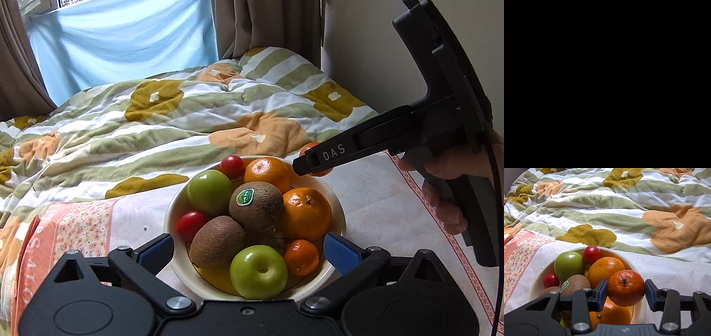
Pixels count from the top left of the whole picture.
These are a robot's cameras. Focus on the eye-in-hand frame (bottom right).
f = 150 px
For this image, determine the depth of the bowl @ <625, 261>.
22.7 cm.
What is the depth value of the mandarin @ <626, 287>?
12.3 cm.
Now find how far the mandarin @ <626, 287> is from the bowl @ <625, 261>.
10.6 cm.
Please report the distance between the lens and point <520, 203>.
95.8 cm.
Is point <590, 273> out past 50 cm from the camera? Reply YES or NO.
NO.
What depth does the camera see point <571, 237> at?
64.4 cm.
